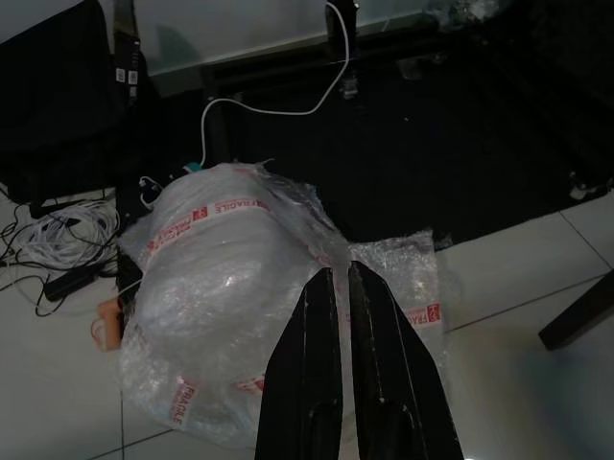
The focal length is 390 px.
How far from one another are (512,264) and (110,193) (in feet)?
3.406

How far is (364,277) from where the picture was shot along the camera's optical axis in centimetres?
9.3

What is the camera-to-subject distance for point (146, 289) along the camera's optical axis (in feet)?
1.921

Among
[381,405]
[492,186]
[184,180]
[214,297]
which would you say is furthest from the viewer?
[492,186]

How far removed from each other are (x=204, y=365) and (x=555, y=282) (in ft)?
2.506

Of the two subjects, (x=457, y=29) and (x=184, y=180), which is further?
(x=457, y=29)

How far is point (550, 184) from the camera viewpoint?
38.52 inches

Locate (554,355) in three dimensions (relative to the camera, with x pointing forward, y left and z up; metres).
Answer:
(0.796, -0.499, -0.247)

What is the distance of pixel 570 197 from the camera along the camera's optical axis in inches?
37.47

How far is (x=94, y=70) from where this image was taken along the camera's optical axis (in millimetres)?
906

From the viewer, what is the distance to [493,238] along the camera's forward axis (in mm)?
922

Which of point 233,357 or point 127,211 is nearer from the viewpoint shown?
point 233,357

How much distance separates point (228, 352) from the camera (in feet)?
1.925

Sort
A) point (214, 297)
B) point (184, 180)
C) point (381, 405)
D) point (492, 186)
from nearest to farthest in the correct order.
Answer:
point (381, 405), point (214, 297), point (184, 180), point (492, 186)

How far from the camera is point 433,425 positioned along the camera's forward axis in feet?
0.207

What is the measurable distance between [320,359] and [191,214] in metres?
0.641

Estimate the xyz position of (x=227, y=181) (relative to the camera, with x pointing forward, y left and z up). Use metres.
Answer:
(0.745, 0.156, 0.100)

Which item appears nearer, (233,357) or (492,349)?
(233,357)

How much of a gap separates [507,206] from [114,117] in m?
0.961

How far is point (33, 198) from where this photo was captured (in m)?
1.013

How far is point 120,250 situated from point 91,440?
410 millimetres

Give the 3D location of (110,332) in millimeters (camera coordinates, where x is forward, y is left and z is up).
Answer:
(867, 442, -218)

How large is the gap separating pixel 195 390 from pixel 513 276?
71.5cm
